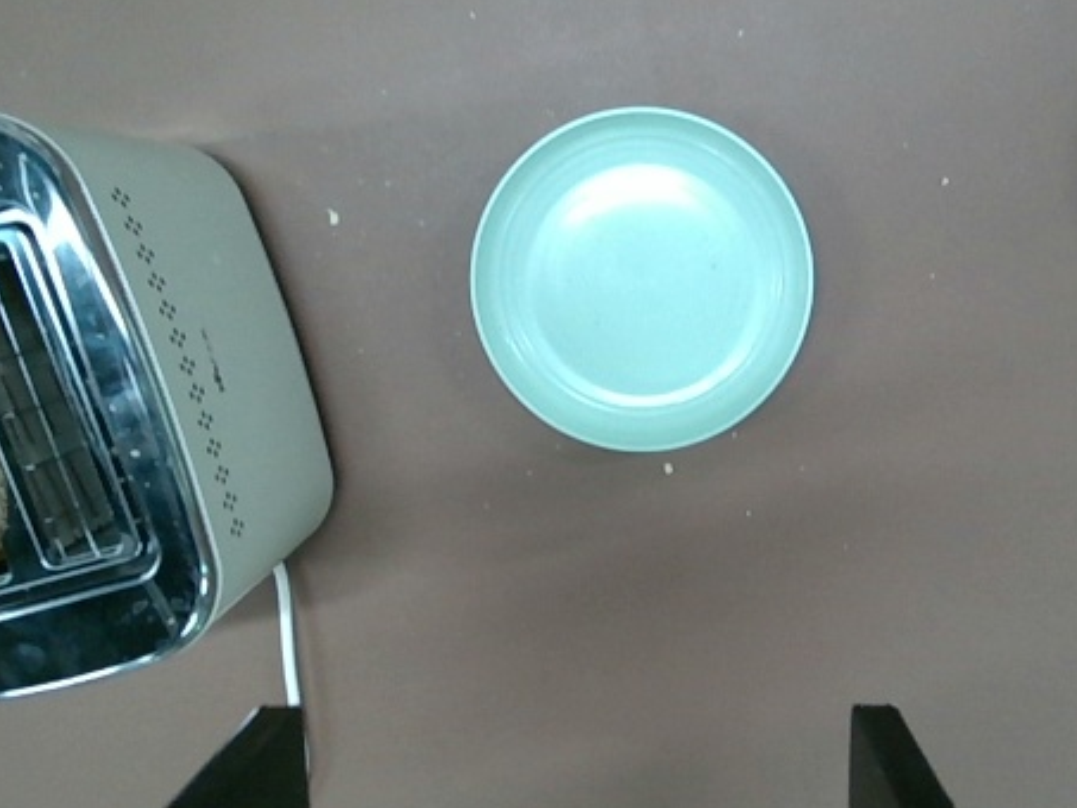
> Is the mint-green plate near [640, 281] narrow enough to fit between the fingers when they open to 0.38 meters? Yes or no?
yes
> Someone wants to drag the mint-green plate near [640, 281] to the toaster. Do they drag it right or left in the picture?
left
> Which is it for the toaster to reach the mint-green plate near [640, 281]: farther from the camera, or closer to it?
farther
